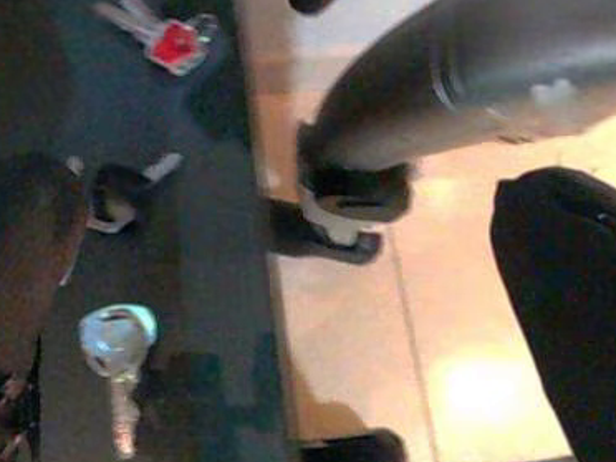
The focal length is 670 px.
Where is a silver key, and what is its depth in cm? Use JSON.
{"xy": [120, 333], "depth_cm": 25.9}
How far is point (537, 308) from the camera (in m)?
0.088
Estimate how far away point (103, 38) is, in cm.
30.3
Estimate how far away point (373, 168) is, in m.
0.529
